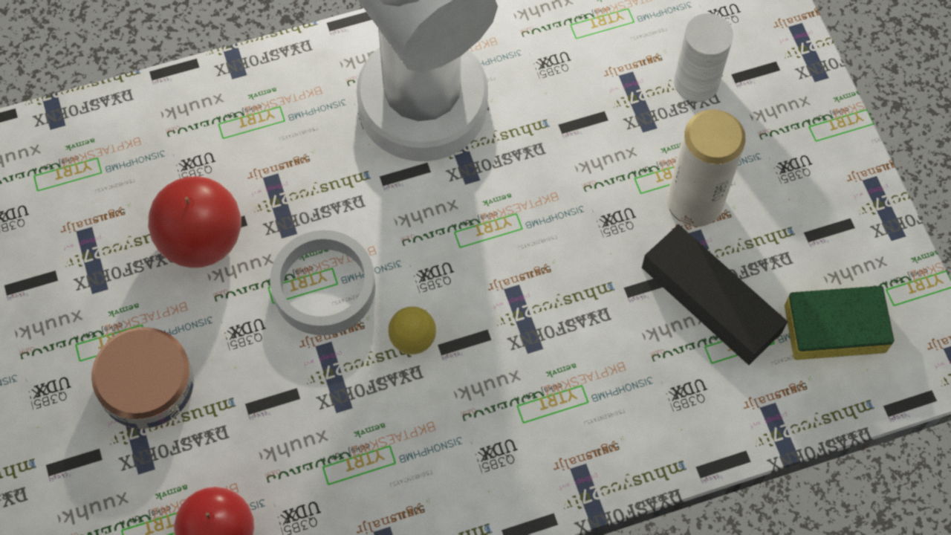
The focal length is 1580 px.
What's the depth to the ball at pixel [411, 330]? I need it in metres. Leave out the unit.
1.39
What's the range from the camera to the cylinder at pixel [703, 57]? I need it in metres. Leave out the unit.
1.46
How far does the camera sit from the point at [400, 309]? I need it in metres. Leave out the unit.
1.41
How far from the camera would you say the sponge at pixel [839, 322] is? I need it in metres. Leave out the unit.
1.41
